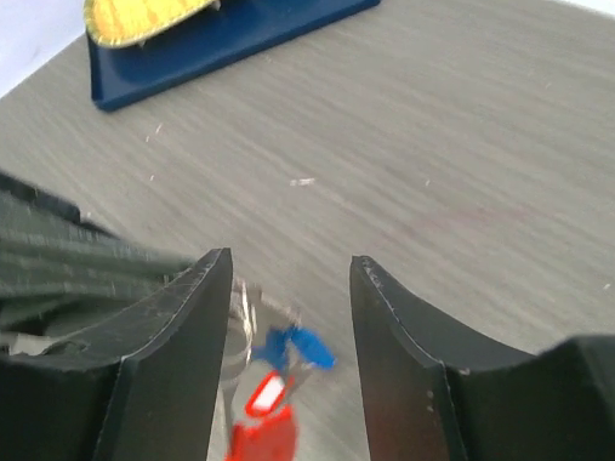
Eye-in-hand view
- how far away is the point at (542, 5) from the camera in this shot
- 0.487 meters.
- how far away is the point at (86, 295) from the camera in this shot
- 0.158 meters.
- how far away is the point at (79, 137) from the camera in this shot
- 0.531 meters.
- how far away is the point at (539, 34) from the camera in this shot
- 0.469 meters.
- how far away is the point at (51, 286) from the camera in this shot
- 0.152 meters.
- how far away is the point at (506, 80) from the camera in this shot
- 0.449 meters.
